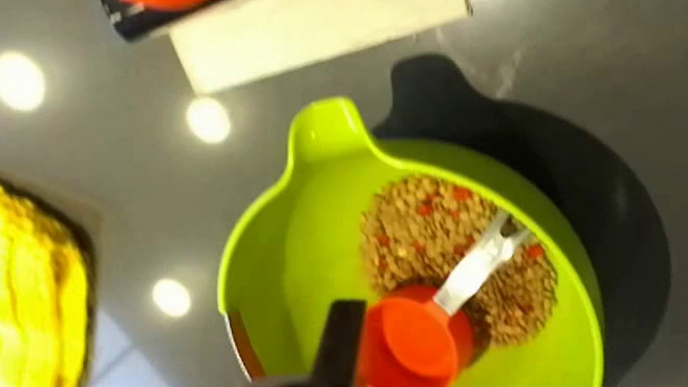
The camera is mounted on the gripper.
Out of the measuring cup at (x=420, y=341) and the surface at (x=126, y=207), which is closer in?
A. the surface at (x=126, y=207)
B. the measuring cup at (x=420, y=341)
B
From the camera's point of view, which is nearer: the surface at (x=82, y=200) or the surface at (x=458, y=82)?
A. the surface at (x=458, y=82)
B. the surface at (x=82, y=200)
A
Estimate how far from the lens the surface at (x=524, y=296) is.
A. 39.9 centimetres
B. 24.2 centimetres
A
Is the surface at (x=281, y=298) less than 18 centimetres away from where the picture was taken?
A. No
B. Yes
A
